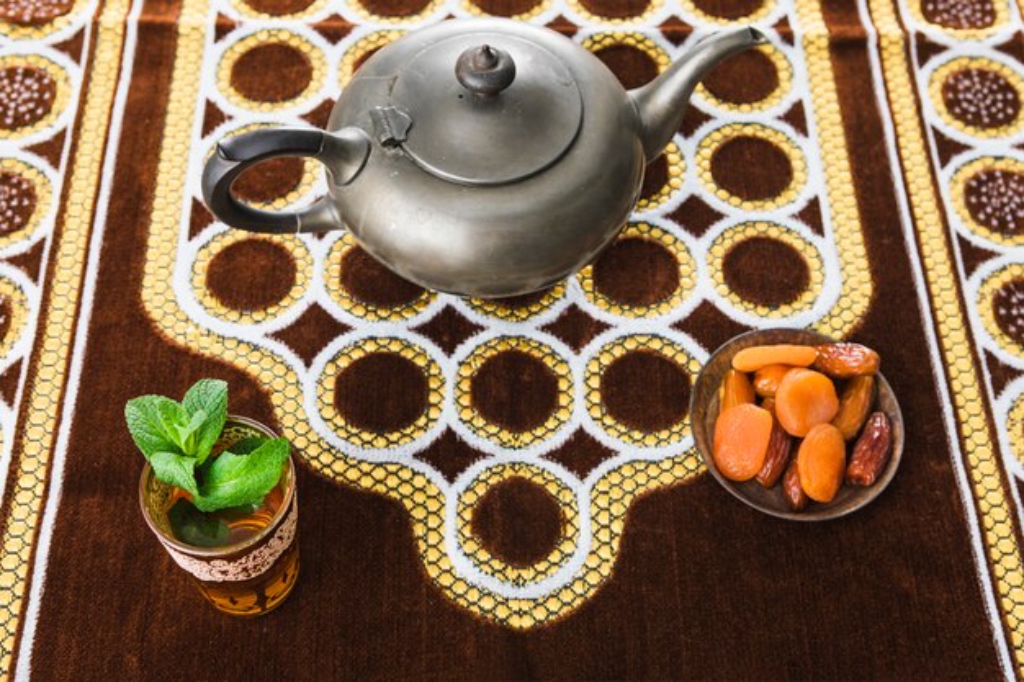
The segment joining the dried fruit at <774, 357> and the bowl of dried fruit at <797, 422> has a length of 3.8 cm.
The real-world distance between the pewter teapot at <478, 152> and the wooden bowl at <774, 494> is approximately 23.3 cm.
In this image, the depth of the teapot lid is roughly 68.7 cm.
The 3D distance between the teapot lid at <483, 108> and the fresh mint sprig at <195, 444> comes to 20.3 cm.
The depth at the fresh mint sprig is 66.2 cm.
From the lens, the pewter teapot at <478, 152> is about 68.6 cm away.
The camera sees the bowl of dried fruit at <797, 422> at a depth of 75.0 cm.
The range from the camera to the wooden bowl at <774, 494> is 75.2 cm.
